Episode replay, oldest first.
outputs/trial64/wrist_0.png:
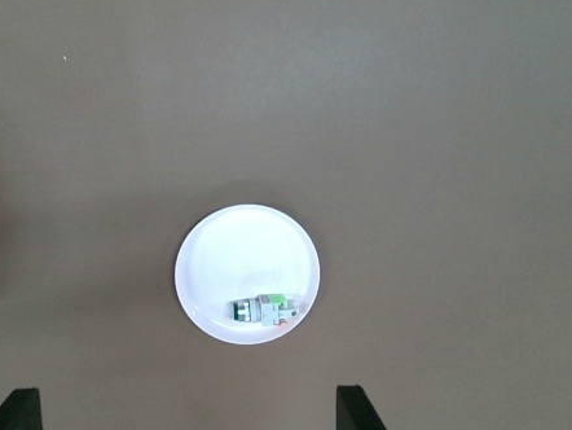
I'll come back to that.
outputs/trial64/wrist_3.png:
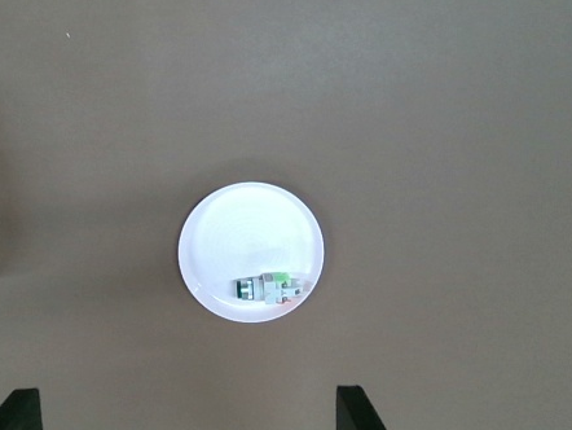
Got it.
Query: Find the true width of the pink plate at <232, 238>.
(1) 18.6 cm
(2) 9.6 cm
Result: 1
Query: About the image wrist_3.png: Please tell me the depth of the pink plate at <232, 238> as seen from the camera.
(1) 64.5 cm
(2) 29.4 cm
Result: 1
